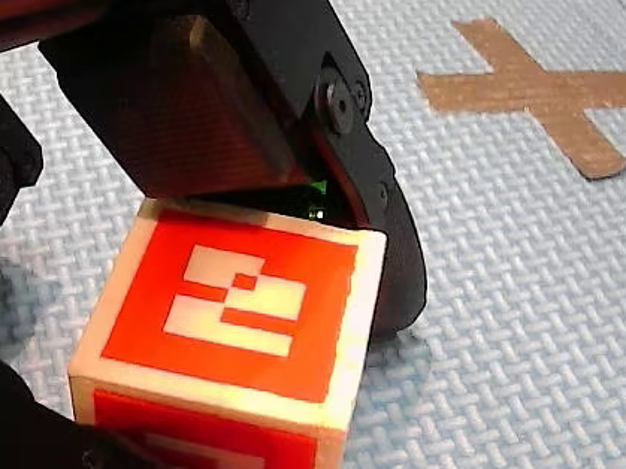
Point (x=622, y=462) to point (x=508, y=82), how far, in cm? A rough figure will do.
I'd say 12 cm.
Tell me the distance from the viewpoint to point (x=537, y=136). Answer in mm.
The depth is 231 mm.
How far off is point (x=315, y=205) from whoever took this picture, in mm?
It's about 141 mm away.
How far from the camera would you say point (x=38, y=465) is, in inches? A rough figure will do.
Estimated at 3 in.
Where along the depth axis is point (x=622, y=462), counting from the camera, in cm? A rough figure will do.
Estimated at 16 cm.
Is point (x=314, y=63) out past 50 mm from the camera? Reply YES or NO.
YES
